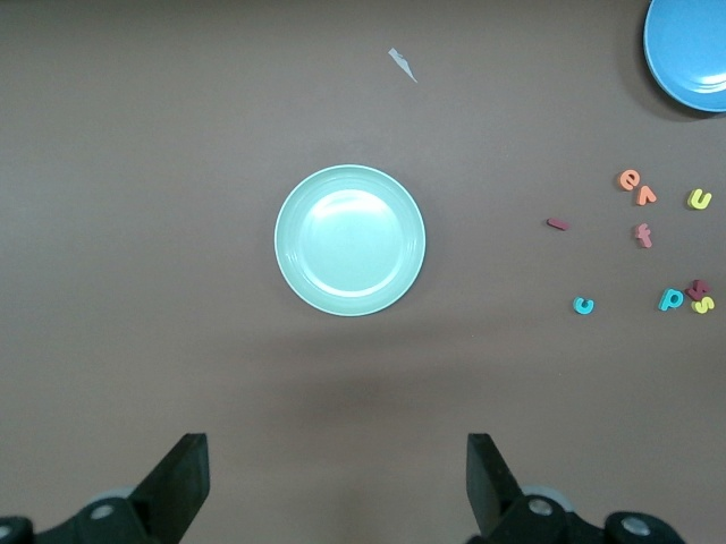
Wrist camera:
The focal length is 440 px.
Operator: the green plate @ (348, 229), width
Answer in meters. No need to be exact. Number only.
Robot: 0.20
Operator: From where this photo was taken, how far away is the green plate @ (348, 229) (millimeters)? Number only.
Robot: 592
